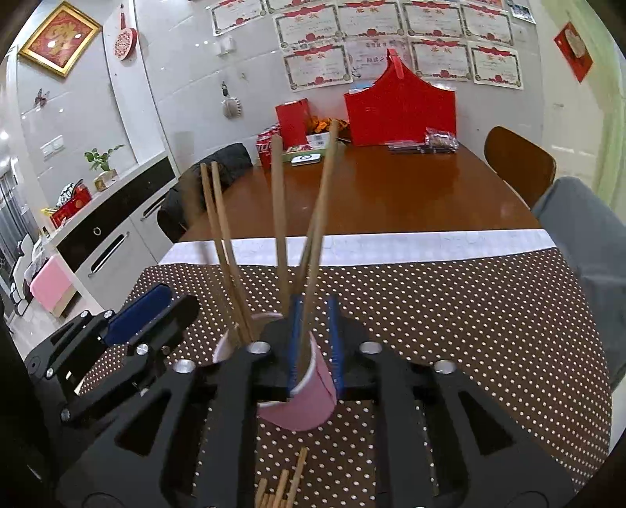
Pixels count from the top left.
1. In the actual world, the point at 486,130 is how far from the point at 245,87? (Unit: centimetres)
~115.1 cm
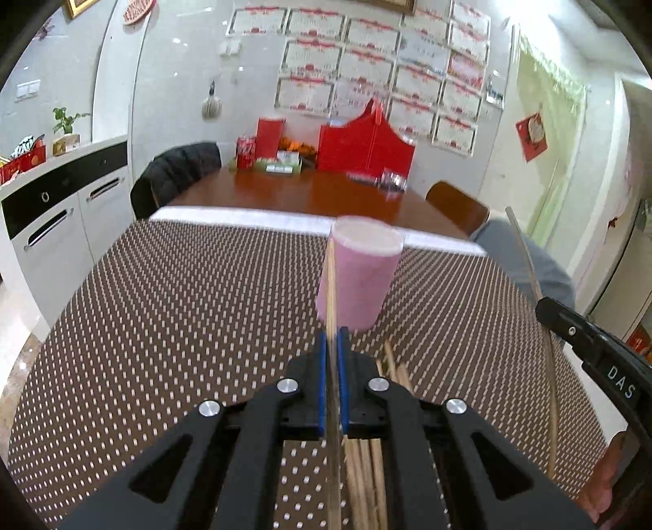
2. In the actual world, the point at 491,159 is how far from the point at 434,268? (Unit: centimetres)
~128.6 cm
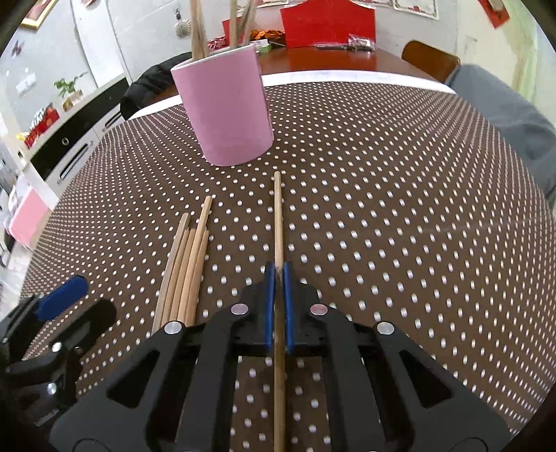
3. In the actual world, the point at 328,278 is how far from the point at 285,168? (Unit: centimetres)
~10.8 cm
